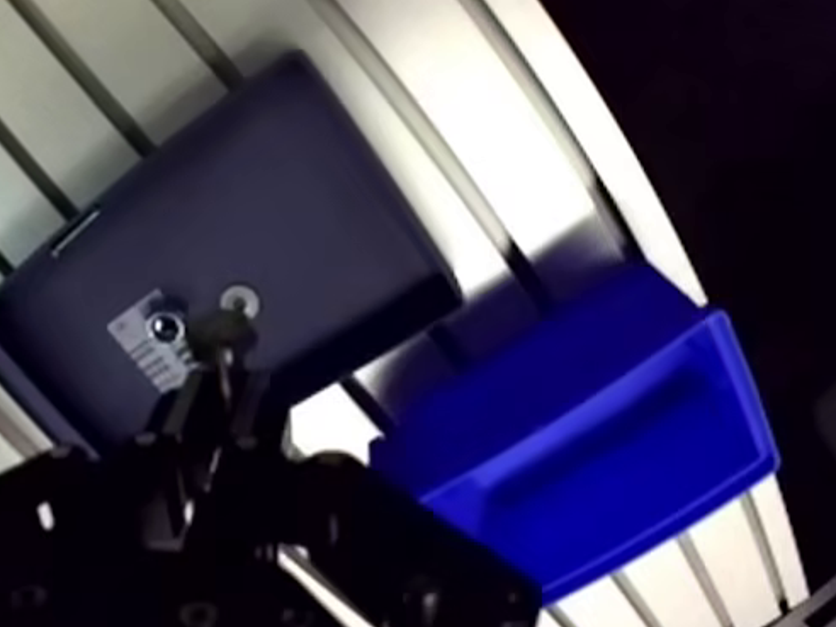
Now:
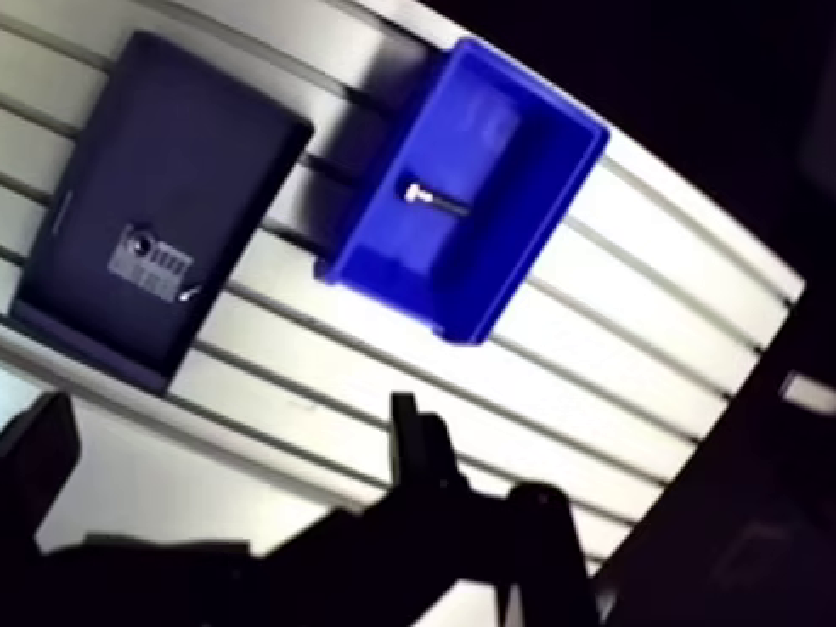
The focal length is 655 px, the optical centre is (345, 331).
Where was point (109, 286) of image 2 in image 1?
[100, 346]
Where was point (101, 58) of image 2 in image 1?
[214, 48]
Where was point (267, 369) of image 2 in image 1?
hidden
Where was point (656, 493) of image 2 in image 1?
out of view
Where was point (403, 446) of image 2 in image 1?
moved
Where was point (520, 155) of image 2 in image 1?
[653, 410]
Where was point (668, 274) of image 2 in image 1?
[707, 559]
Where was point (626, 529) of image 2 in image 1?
out of view
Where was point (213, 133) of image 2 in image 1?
[324, 230]
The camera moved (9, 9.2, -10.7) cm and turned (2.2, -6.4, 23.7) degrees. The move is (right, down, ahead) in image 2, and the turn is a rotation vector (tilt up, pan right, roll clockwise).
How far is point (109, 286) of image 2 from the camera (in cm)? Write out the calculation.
Same point in image 1: (100, 346)
Lens distortion: too large to triangulate
Depth ~ 42.4 cm
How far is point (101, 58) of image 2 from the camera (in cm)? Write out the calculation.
Same point in image 1: (214, 48)
Lens distortion: too large to triangulate
Depth ~ 37.6 cm
